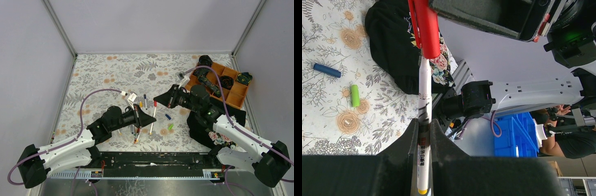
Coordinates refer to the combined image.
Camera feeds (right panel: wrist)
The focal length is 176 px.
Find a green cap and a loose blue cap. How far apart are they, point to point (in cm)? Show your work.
Green cap: at (354, 95), depth ≈ 31.8 cm
Loose blue cap: at (328, 70), depth ≈ 29.3 cm
Difference across the image ≈ 5.4 cm
Depth difference = 31.8 − 29.3 = 2.5 cm
Distance = √(difference across the image² + depth difference²) = √(5.4² + 2.5²) = 6.0 cm
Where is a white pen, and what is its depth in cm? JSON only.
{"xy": [424, 92], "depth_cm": 12.1}
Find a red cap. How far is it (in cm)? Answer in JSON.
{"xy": [427, 29], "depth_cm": 9.6}
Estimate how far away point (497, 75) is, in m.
0.742
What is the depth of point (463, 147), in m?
0.559
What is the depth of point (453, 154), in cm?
7.7
